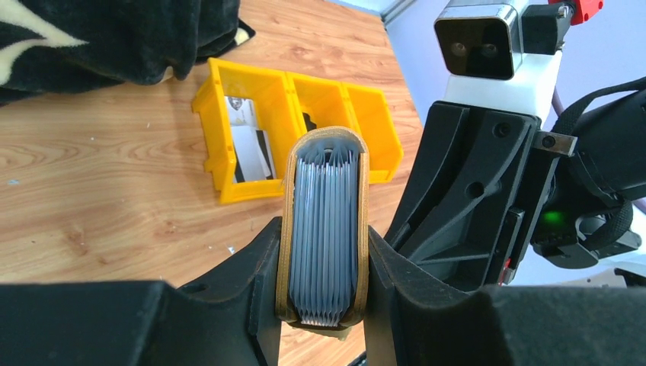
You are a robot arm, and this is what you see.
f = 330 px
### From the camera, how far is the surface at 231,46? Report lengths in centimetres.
Somewhere near 52.4 cm.

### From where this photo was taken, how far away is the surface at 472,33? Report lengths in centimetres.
I'd estimate 16.4 cm.

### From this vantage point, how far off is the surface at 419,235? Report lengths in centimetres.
The depth is 16.1 cm.

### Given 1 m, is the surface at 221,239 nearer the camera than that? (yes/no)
Yes

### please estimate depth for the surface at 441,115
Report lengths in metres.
It's roughly 0.181 m from the lens.

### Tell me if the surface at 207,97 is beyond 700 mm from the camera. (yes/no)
No

